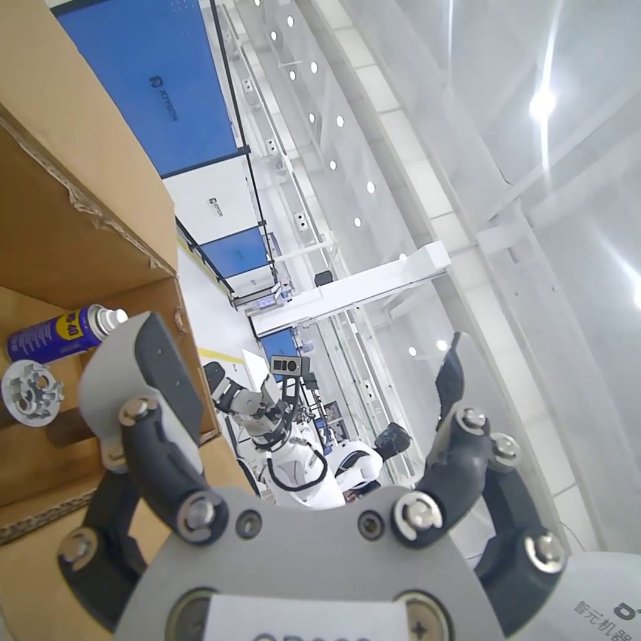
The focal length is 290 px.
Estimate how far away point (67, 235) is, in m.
0.268
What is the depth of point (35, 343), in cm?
28.2
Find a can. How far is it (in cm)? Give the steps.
Position in the image: (59, 329)
Edges: (60, 315), (73, 355)
Size in the image = √((73 − 60)² + (355 − 315)²) = 42 px
Real size ≈ 4.4 cm
Depth = focal length × real size ÷ size in the image = 290 × 4.4 ÷ 42 = 30.4 cm
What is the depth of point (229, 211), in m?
3.569
